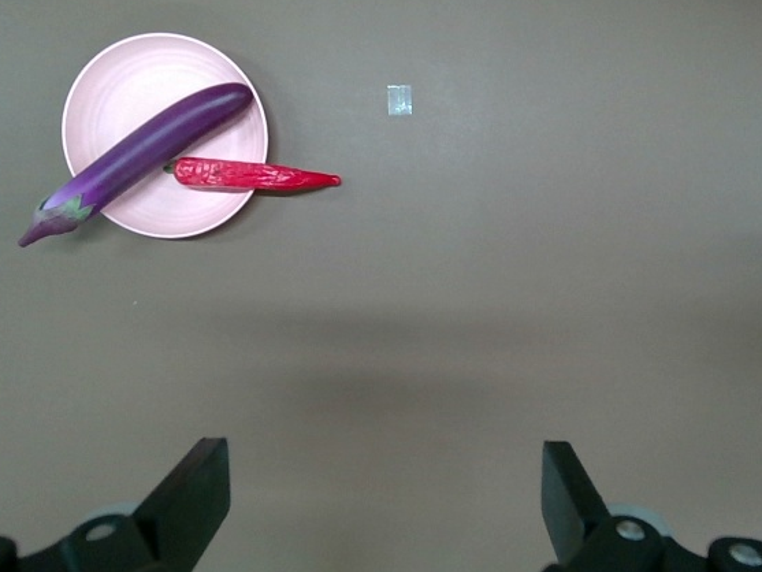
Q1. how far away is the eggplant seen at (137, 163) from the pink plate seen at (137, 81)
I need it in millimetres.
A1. 96 millimetres

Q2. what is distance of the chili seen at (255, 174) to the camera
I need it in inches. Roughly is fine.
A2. 20 inches

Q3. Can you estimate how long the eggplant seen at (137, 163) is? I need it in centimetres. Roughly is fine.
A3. 25 centimetres

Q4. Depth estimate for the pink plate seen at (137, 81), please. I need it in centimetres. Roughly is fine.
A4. 53 centimetres

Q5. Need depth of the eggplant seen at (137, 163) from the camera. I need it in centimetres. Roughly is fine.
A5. 50 centimetres

